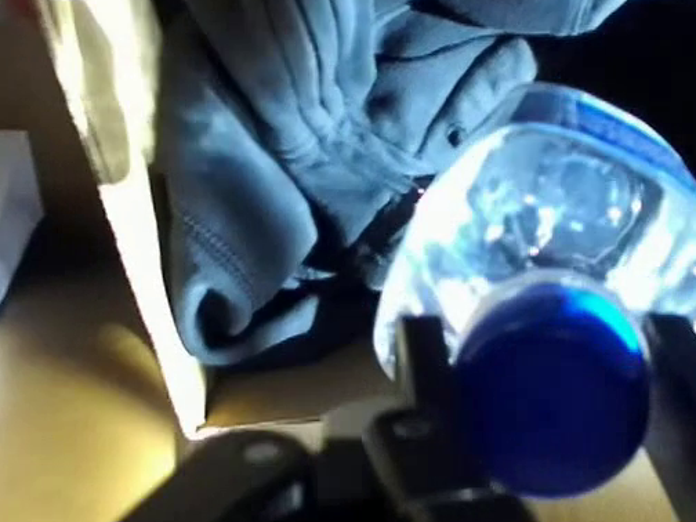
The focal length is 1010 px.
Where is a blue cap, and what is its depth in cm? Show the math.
Position in the image: (548, 362)
Edges: (543, 283), (562, 496)
Apparent span = √((562 - 543)² + (496 - 283)²) = 214 px
Physical span ≈ 3.4 cm
Depth = focal length · physical span / apparent span = 1010 · 3.4 / 214 = 16.0 cm
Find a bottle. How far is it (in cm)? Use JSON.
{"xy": [566, 235], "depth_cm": 19.1}
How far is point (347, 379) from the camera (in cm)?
48.3
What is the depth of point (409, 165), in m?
0.472
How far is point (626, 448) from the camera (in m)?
0.157
